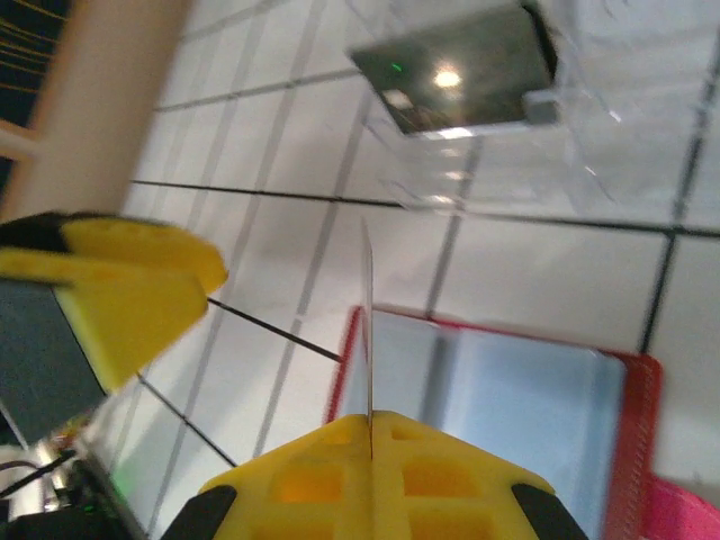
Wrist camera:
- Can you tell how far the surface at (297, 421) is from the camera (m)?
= 0.282
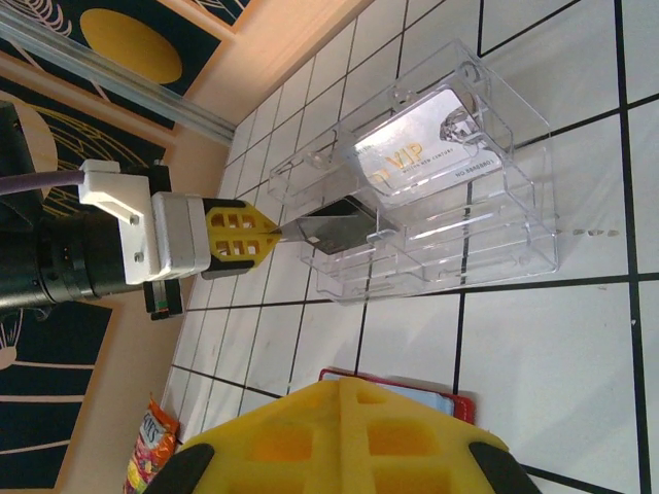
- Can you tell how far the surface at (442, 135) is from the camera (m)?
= 0.230
